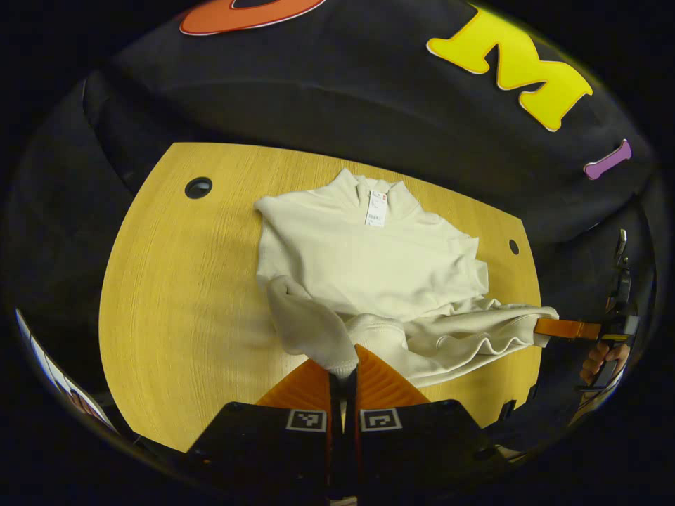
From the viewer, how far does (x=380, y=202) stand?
293 mm

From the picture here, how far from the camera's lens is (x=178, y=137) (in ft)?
0.86

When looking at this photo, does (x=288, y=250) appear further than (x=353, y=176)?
No

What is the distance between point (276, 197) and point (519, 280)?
1.572 feet

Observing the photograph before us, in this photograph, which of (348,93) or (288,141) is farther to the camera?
(288,141)

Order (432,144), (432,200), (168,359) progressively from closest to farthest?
(168,359), (432,144), (432,200)

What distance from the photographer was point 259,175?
27.7 centimetres

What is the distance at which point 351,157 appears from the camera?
0.32m

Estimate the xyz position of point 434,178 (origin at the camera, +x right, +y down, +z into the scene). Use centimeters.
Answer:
(16.8, -14.9, 34.6)

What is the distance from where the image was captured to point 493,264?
0.34m

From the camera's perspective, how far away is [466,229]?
33.9 centimetres

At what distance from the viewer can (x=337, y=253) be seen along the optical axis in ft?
0.83

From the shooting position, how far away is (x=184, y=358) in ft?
0.57

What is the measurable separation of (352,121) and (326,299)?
25.0 cm

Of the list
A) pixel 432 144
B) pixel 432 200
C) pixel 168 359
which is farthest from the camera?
pixel 432 200

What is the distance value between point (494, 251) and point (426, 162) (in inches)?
9.00

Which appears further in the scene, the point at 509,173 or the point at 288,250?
the point at 509,173

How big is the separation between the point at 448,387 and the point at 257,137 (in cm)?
48.6

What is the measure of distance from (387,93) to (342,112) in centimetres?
6.4

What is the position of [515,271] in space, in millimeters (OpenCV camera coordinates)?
(363, 41, 355)

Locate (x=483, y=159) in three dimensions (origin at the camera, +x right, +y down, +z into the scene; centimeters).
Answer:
(23.8, -17.7, 28.3)

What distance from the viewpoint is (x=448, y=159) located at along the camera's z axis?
0.972 ft

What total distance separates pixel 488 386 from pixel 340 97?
1.683 ft
